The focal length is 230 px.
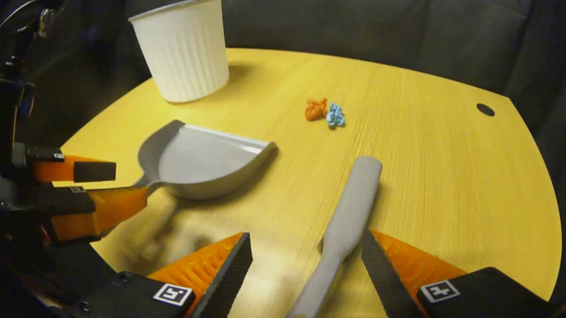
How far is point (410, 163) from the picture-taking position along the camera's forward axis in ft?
0.95

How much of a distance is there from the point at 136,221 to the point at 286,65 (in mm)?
511

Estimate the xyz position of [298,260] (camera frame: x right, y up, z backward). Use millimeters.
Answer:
(14, -115, -213)

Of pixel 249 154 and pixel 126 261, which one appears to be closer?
pixel 126 261

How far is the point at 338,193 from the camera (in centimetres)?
26.9

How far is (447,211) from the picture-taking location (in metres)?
0.23

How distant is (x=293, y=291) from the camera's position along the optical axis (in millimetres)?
190

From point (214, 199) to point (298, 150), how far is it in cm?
13.7

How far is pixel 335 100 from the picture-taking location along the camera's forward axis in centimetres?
41.3

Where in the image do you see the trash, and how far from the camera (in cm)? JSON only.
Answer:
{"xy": [324, 111], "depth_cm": 37.6}

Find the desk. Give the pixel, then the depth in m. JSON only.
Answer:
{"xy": [456, 179], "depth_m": 0.262}

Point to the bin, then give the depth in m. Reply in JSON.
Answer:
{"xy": [183, 48], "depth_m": 0.363}

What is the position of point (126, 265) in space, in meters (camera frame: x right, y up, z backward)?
(-0.195, -0.147, -0.209)

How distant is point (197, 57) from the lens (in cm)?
39.4

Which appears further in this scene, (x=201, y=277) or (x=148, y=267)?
(x=148, y=267)

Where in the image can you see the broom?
(332, 241)

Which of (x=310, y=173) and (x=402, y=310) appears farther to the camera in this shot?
(x=310, y=173)

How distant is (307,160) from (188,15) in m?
0.35

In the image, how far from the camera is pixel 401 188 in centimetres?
26.3

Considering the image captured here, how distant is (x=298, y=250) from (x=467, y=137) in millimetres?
357

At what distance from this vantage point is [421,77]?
1.594 ft
